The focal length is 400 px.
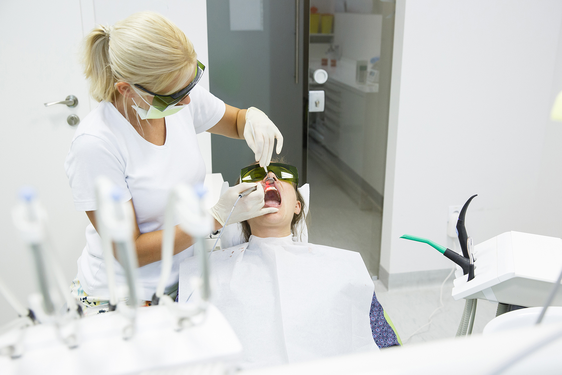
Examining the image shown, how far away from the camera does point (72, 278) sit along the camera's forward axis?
2.23m

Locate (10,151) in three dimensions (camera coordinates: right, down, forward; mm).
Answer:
(-1306, -172, 1943)

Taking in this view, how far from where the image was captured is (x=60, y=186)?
204 cm

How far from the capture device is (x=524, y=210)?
8.07 feet

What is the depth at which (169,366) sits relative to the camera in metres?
0.43

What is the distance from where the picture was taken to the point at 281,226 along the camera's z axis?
1.67 metres

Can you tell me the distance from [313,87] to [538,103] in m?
1.28

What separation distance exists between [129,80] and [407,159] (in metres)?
1.63

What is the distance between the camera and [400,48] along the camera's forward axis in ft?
6.88

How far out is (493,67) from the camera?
218 cm

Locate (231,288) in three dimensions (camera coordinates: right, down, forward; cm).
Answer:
(-17, 34, 136)

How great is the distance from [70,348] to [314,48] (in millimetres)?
2041

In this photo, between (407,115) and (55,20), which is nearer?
(55,20)

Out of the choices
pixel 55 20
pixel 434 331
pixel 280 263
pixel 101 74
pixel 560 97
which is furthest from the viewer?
pixel 434 331

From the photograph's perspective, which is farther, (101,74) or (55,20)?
(55,20)

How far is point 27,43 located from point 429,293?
2.54 metres

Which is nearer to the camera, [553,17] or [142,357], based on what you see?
[142,357]

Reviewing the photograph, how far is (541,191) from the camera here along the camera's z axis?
239 centimetres

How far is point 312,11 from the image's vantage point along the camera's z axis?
2139 mm

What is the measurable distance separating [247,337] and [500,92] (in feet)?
6.35

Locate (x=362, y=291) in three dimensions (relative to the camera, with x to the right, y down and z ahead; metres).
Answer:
(0.28, 0.35, 1.36)

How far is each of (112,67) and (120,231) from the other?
0.84m

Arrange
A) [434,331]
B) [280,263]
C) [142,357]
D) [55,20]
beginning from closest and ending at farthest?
[142,357]
[280,263]
[55,20]
[434,331]
